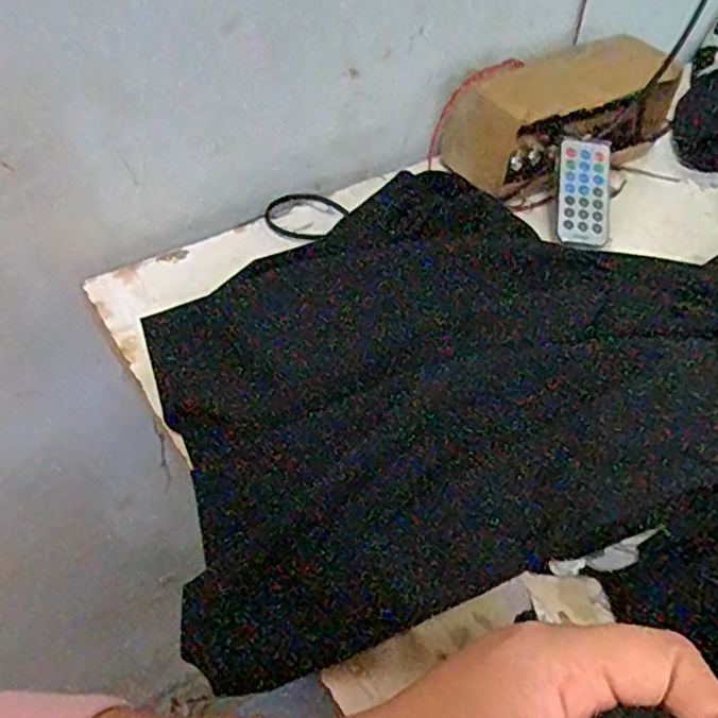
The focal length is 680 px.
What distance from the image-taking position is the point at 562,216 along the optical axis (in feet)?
1.66

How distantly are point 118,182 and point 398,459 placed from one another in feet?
0.84

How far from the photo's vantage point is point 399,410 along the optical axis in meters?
0.38

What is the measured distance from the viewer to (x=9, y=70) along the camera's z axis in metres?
0.34

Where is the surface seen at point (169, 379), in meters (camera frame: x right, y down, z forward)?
(-0.105, 0.011, 0.376)

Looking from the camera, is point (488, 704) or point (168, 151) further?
point (168, 151)

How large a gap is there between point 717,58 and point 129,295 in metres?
0.61

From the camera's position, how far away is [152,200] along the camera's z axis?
465 millimetres

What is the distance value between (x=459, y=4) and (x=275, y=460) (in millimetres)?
363

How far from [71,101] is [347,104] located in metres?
0.20

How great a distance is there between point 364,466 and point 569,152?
31.2 cm

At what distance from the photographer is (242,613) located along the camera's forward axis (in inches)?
12.39

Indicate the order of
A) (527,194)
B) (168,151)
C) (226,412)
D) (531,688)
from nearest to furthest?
1. (531,688)
2. (226,412)
3. (168,151)
4. (527,194)

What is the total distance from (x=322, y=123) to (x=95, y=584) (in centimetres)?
47.8

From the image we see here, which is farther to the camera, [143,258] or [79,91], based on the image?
[143,258]

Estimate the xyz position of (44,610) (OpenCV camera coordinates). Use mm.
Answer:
(-295, 235, 635)

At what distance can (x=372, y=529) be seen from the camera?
347 millimetres

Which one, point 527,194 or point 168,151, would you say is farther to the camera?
point 527,194

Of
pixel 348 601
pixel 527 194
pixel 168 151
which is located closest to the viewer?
pixel 348 601

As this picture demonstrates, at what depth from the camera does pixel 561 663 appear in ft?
0.60

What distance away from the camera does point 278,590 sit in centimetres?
32.6

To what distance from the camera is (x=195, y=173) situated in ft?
1.55

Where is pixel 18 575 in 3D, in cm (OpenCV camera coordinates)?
(-30.5, 19.4, 60.8)
